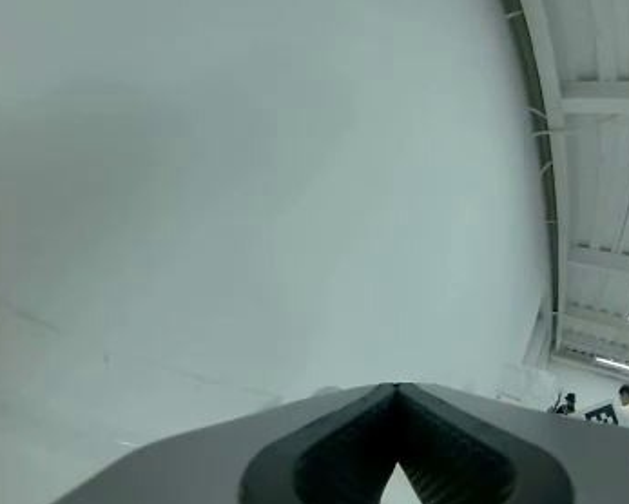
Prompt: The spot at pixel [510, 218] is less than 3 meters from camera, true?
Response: yes

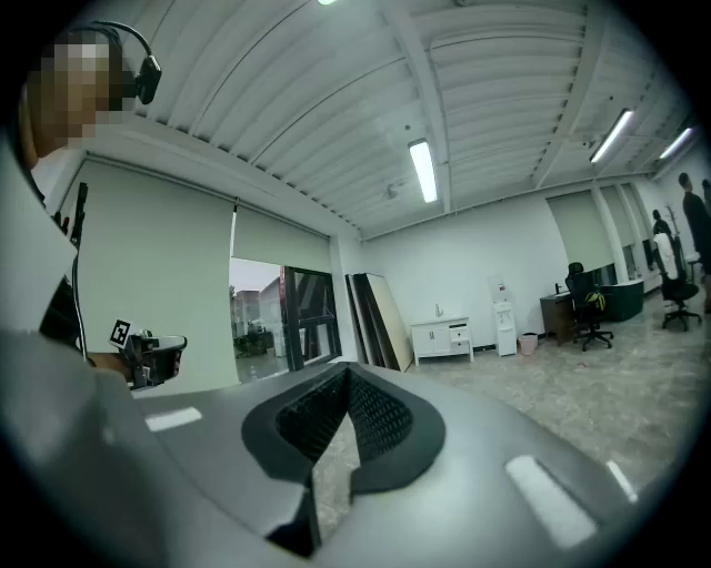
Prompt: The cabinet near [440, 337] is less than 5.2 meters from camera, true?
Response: yes

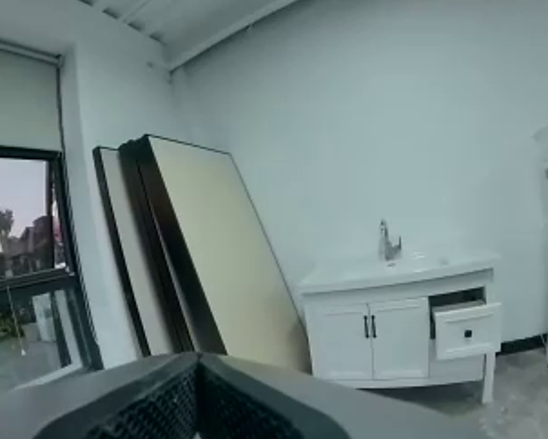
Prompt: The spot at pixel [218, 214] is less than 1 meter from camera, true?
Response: no

